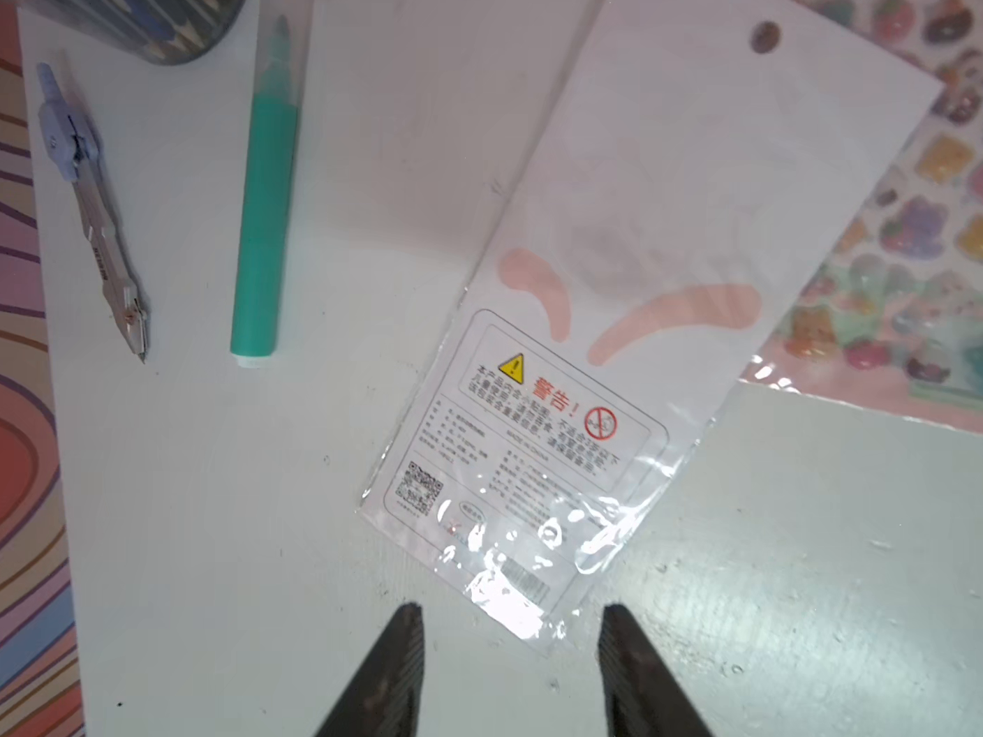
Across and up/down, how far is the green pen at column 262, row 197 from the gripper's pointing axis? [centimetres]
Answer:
You'd move 9.4 cm left and 6.2 cm up.
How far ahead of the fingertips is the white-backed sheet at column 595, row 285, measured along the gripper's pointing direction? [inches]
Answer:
3.8 in more.
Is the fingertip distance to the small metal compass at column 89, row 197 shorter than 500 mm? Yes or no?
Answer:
Yes
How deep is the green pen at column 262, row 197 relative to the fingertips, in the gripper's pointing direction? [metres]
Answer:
Roughly 0.128 m ahead of the tips.
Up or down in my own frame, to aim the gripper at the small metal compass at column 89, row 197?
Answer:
It's up.
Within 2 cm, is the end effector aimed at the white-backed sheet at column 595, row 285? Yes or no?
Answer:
No
